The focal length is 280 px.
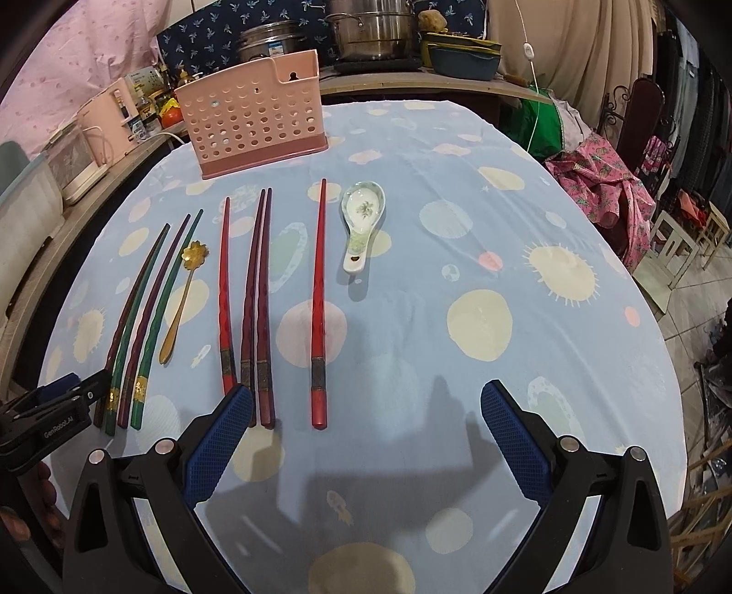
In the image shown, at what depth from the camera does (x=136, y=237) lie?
0.265 m

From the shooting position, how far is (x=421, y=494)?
114mm

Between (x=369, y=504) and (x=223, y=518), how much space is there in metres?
0.081

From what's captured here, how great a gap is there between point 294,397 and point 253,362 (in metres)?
0.036

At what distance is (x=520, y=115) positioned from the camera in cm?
68.0

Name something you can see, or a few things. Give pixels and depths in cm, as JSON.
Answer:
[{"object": "red group", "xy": [256, 297], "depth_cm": 19.2}, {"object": "white ceramic spoon", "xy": [361, 219], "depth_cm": 22.9}, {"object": "single red chopstick", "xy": [319, 297], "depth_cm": 18.7}]

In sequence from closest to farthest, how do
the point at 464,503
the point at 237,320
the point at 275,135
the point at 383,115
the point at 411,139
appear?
the point at 464,503 → the point at 237,320 → the point at 275,135 → the point at 411,139 → the point at 383,115

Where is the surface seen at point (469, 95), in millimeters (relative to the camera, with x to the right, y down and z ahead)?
(292, -612, 612)

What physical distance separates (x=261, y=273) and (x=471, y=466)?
18.9 centimetres

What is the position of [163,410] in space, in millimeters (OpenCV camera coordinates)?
(-137, 70, 145)

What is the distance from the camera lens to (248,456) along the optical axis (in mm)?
129

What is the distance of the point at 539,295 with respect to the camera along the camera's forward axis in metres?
0.176

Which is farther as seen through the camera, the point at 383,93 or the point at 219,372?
the point at 383,93

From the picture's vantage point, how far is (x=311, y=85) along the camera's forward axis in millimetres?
260

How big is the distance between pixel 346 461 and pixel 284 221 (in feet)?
0.662

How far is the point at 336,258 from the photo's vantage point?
0.681 feet

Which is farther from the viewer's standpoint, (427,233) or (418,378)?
(427,233)

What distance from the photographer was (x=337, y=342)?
6.63 inches
